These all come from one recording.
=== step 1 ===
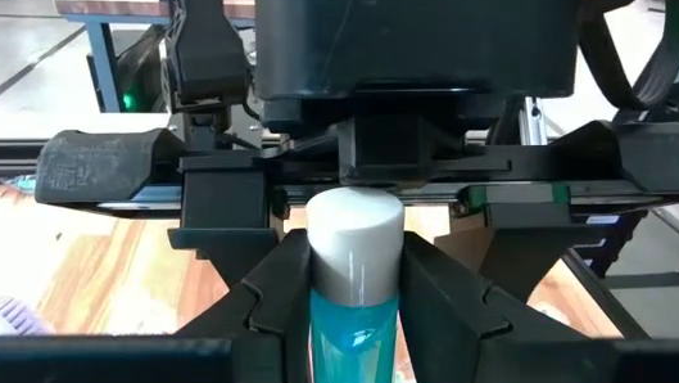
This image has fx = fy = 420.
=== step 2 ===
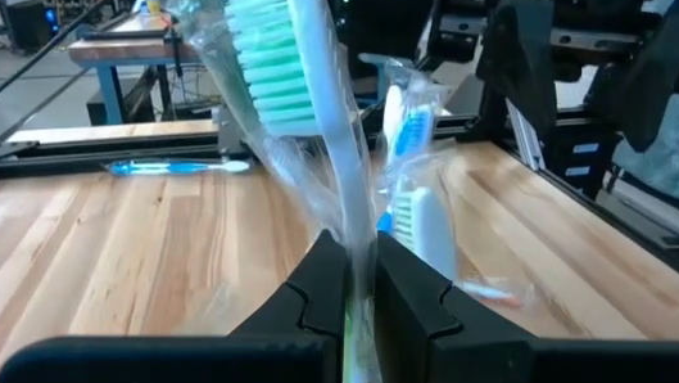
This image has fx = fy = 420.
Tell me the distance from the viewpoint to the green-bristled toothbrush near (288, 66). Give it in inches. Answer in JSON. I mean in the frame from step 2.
{"estimate_in": 3.5}
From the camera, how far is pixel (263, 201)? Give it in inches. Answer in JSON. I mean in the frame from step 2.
{"estimate_in": 19.6}
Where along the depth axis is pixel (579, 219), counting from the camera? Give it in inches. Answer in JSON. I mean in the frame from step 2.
{"estimate_in": 18.9}
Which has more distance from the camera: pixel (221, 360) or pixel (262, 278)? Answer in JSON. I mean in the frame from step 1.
{"estimate": "pixel (262, 278)"}
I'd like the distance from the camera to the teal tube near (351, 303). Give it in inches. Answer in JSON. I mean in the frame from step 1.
{"estimate_in": 3.6}
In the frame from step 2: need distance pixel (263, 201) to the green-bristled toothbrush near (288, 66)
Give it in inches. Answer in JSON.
{"estimate_in": 16.5}
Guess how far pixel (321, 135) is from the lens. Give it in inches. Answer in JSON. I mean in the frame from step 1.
{"estimate_in": 4.2}
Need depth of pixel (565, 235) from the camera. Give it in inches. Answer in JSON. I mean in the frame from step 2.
{"estimate_in": 17.7}
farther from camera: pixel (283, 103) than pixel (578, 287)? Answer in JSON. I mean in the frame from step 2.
{"estimate": false}
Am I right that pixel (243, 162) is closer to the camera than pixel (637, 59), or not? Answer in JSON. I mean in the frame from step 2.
{"estimate": false}
